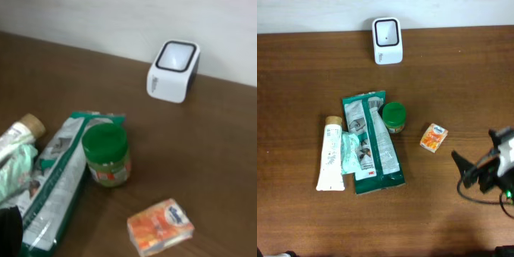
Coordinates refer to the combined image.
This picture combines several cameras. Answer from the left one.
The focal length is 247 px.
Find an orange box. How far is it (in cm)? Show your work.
Pixel: (160, 225)
Opposite edges: (130, 240), (185, 215)
Size in the image = √((185 - 130)² + (240 - 215)²) = 60 px
Actual size ≈ 8.1 cm
Depth = focal length × actual size / size in the image = 247 × 8.1 / 60 = 33.3 cm
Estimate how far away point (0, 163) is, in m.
0.41
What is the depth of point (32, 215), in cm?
34.7
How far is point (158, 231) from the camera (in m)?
0.32
